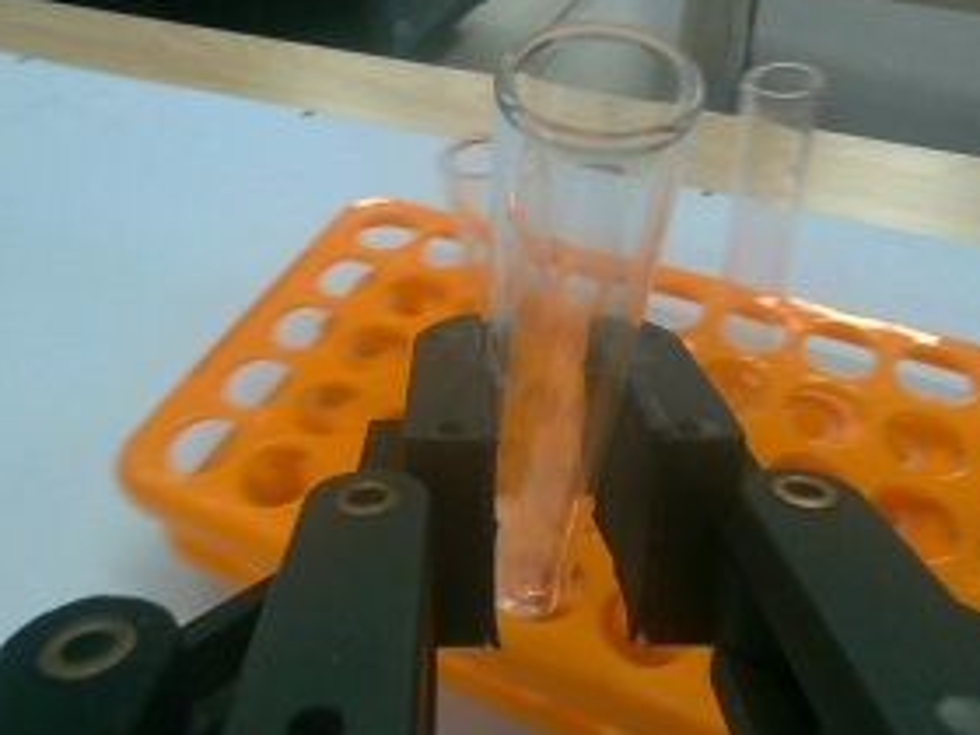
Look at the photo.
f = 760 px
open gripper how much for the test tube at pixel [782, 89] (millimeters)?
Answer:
Maybe 14 mm.
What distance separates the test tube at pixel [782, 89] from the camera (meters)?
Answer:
Roughly 0.152 m from the viewpoint.
